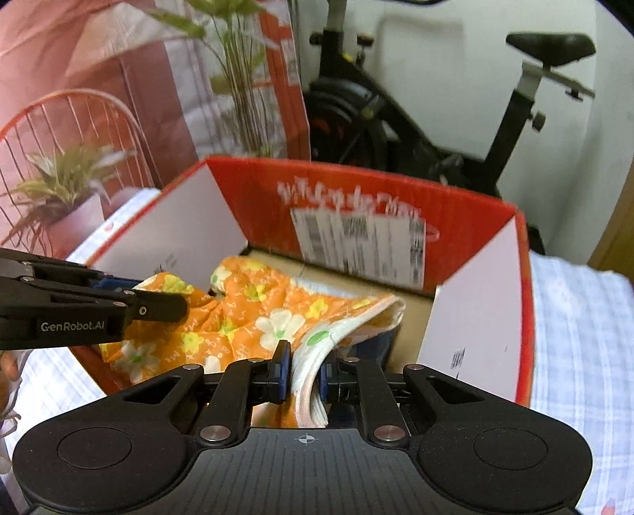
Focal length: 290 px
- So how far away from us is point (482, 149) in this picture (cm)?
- 85.5 cm
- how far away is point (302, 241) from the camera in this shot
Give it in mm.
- 306 mm
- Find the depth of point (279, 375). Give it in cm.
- 9.4 cm
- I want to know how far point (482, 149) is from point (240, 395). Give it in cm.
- 113.7 cm
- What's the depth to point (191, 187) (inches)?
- 11.0 in
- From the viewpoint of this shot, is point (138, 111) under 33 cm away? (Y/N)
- N
